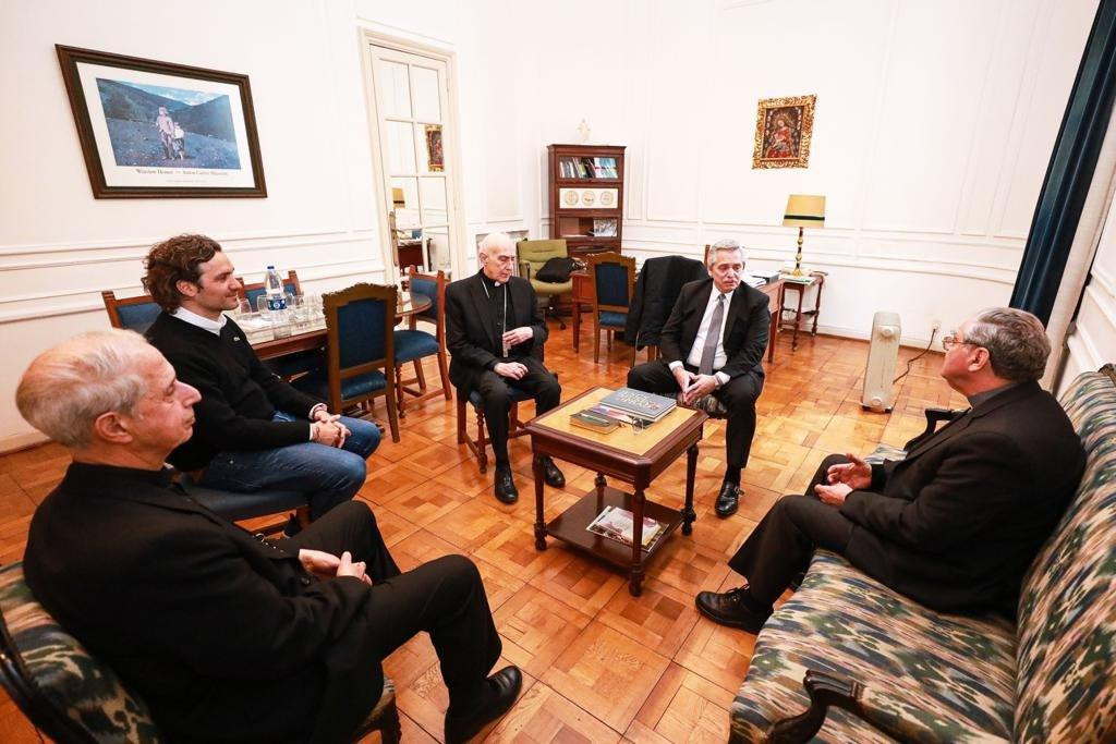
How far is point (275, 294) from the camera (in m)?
3.057
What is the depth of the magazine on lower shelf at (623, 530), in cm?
211.5
